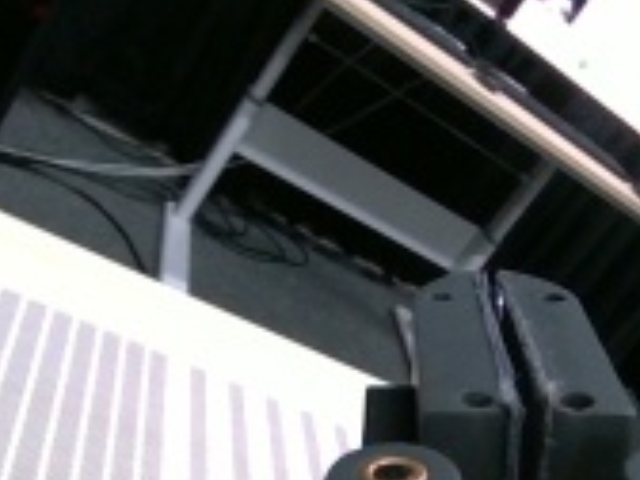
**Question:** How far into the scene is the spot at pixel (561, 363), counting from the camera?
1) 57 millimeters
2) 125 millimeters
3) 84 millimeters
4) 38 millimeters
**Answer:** 3

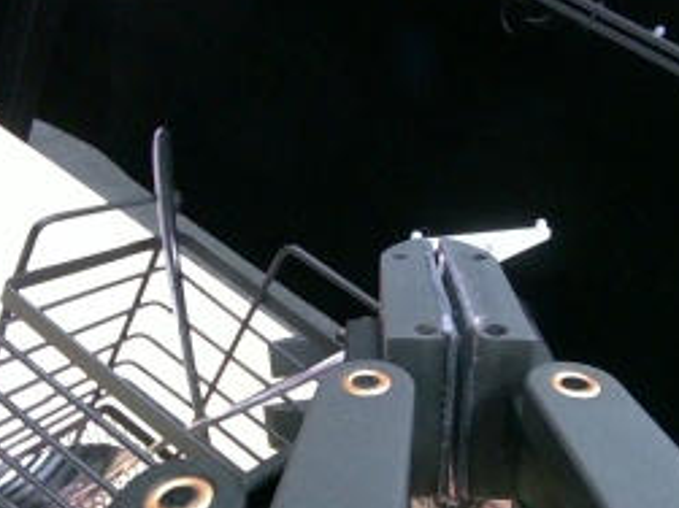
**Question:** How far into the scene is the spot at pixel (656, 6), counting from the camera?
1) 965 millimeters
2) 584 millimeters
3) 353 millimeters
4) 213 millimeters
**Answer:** 1

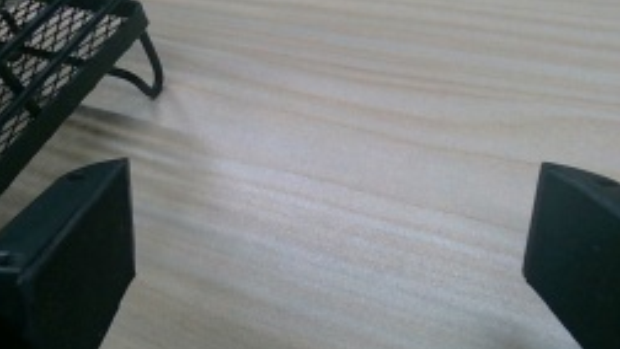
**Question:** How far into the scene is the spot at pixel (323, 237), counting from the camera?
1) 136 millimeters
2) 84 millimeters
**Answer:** 1

